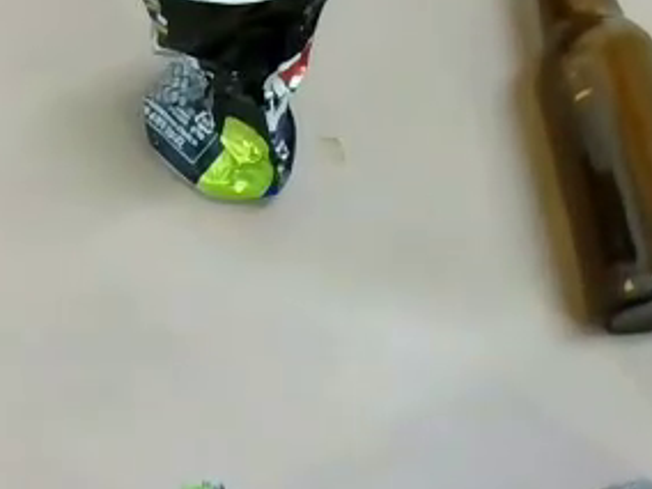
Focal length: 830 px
<question>Tell me the distance between the camera and pixel (581, 70). Answer in centimeters. Answer in JSON.</question>
<answer>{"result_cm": 31.0}</answer>
<question>What's the distance to pixel (274, 233) from the camera position in centimeters? Answer in JSON.</question>
<answer>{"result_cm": 30.4}</answer>
<question>What's the depth to pixel (444, 104) in centimeters? Answer in JSON.</question>
<answer>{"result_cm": 34.0}</answer>
<question>Could you check if pixel (86, 226) is closer to the camera than 22 centimeters? Answer in JSON.</question>
<answer>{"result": false}</answer>
<question>Is the gap between the camera and pixel (228, 379) smaller than 20 centimeters? Answer in JSON.</question>
<answer>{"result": false}</answer>
<question>Can you tell how far pixel (258, 441) is from the camera in centimeters? Answer in JSON.</question>
<answer>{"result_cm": 27.3}</answer>
<question>If I drew a straight line from pixel (375, 219) to pixel (274, 233), how long would it be in centimeters? Answer in JSON.</question>
<answer>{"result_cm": 3.9}</answer>
<question>Say whether pixel (375, 219) is located less than 20 centimeters from the camera that shot this. Answer in JSON.</question>
<answer>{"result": false}</answer>
